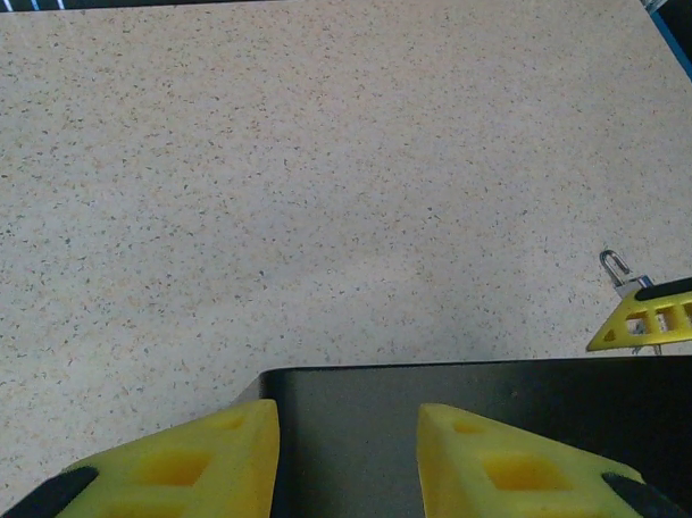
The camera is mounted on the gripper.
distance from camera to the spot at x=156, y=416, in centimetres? 29.0 cm
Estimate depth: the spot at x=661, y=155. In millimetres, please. 553 mm
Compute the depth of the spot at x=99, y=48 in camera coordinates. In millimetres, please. 365 mm
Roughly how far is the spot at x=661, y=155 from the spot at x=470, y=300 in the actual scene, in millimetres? 364 mm
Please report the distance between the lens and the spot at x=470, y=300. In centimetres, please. 39.6 cm
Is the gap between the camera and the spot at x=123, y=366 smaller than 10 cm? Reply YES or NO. NO
